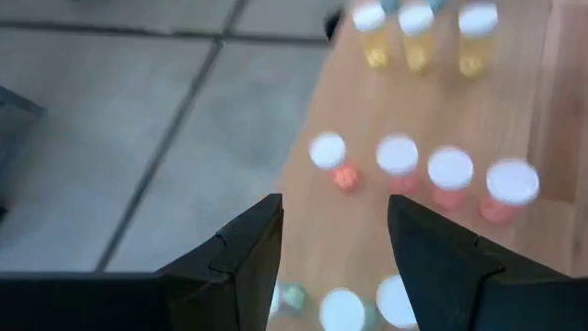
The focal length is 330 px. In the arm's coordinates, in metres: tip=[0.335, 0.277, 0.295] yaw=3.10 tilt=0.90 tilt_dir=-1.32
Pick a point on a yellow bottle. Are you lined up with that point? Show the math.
Yellow bottle: pixel (477, 15)
Spot straight below the gripper: (400, 275)
Gap right in the image ≈ 0.088 m
Gap up in the image ≈ 0.173 m
Image right, in the arm's axes = (cos(yaw), sin(yaw)) = (cos(3.10), sin(3.10)) = (-0.999, 0.042)
Image up, in the arm's axes = (-sin(yaw), cos(yaw)) = (-0.042, -0.999)
Move = gap right × image right + gap up × image up = 0.088 × (-0.999, 0.042) + 0.173 × (-0.042, -0.999) = (-0.095, -0.169) m
Goal = tip + move = (0.335, 0.277) + (-0.095, -0.169) = (0.240, 0.108) m
Distance to move = √((-0.095)² + (-0.169)²) = 0.194 m
Lined up (within 0.02 m)? 0.194 ≥ 0.02, so no
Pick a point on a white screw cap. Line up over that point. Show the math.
White screw cap: pixel (451, 169)
Spot straight below the gripper: (400, 275)
Gap right in the image ≈ 0.046 m
Gap up in the image ≈ 0.053 m
Image right, in the arm's axes = (cos(yaw), sin(yaw)) = (cos(3.10), sin(3.10)) = (-0.999, 0.042)
Image up, in the arm's axes = (-sin(yaw), cos(yaw)) = (-0.042, -0.999)
Move = gap right × image right + gap up × image up = 0.046 × (-0.999, 0.042) + 0.053 × (-0.042, -0.999) = (-0.048, -0.051) m
Goal = tip + move = (0.335, 0.277) + (-0.048, -0.051) = (0.287, 0.226) m
Distance to move = √((-0.048)² + (-0.051)²) = 0.070 m
Already lined up (within 0.02 m)? 0.070 ≥ 0.02, so no
